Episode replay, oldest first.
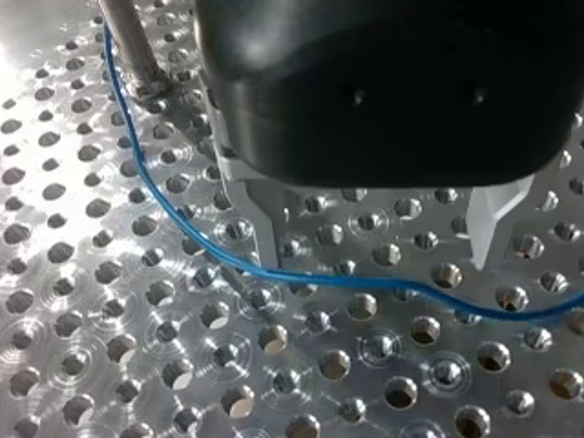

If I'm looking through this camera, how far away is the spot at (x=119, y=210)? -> about 0.203 meters
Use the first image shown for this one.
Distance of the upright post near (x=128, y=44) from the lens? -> about 0.215 meters
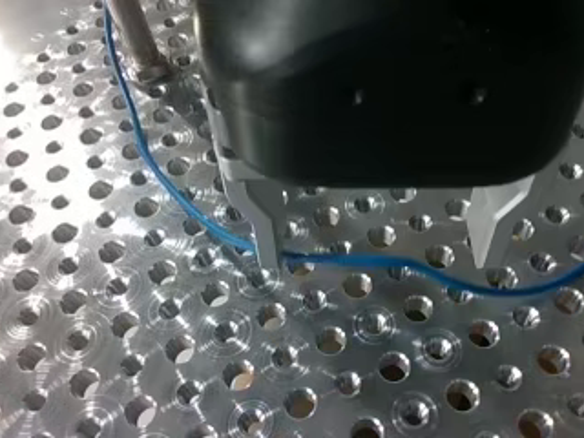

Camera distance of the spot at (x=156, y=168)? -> about 0.211 meters
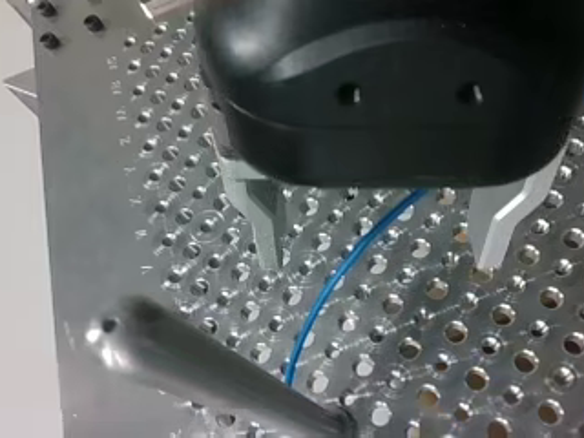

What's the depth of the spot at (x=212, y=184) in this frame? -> about 0.283 meters
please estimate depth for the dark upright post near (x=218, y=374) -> about 0.103 meters
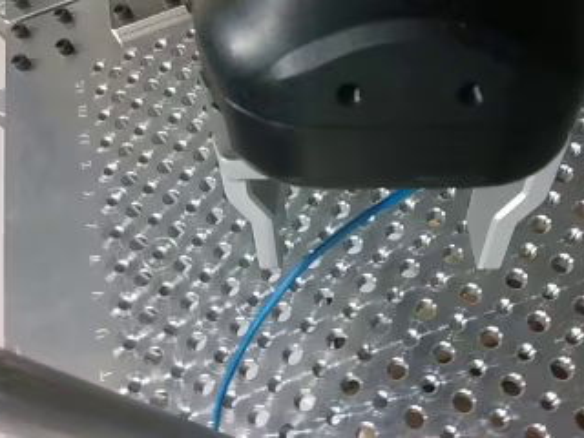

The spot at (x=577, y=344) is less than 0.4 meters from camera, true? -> yes
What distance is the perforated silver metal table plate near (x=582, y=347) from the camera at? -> about 0.208 meters
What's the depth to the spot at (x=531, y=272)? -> about 0.226 meters
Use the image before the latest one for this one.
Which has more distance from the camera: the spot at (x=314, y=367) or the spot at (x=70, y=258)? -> the spot at (x=70, y=258)
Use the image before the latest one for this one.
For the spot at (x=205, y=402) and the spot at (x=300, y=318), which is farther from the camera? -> the spot at (x=300, y=318)
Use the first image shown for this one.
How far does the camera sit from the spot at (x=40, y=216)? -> about 0.205 meters
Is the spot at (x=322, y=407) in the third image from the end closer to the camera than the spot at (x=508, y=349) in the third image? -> yes
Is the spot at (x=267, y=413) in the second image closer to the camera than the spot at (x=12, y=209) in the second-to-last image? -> yes
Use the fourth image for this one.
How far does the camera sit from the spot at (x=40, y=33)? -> about 0.381 meters
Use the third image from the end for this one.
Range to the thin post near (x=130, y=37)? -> about 0.222 meters
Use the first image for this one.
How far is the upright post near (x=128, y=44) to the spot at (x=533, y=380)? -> about 0.180 meters
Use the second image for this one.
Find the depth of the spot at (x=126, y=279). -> about 0.186 meters
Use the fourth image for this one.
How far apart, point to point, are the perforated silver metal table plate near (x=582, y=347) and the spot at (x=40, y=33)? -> about 0.368 meters
